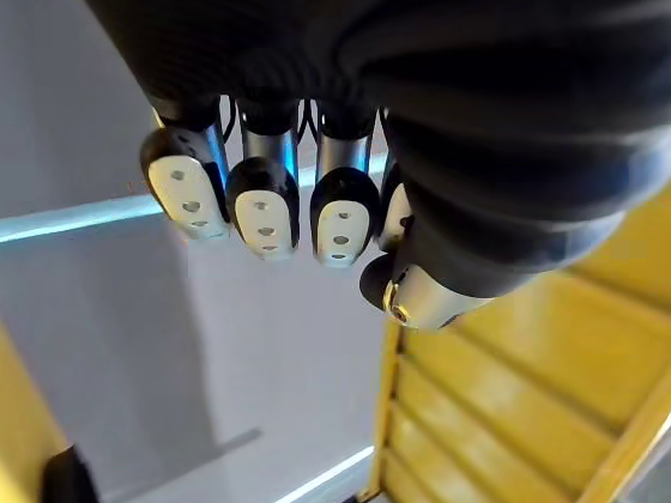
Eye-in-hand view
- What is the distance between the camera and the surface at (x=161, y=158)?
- 97mm
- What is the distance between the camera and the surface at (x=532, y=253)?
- 63mm
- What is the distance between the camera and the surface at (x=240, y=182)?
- 104mm
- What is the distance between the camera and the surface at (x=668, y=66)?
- 44mm
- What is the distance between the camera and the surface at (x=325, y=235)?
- 111mm
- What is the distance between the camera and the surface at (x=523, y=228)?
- 61mm
